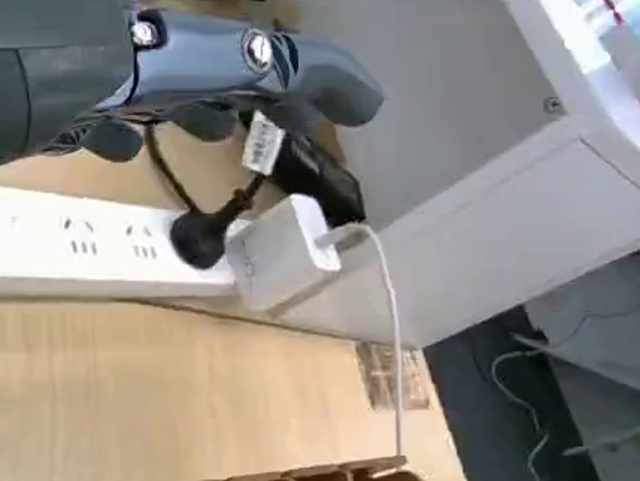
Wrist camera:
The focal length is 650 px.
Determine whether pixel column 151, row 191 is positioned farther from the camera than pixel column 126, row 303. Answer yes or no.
Yes

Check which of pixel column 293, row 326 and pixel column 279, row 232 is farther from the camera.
Pixel column 293, row 326

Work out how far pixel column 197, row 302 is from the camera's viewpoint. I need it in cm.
39.2 centimetres

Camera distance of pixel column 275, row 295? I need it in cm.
38.2 centimetres

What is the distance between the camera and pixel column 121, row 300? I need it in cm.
35.2 centimetres

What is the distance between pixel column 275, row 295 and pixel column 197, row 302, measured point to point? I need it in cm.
5.0 centimetres

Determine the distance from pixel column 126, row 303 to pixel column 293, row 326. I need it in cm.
14.8 centimetres

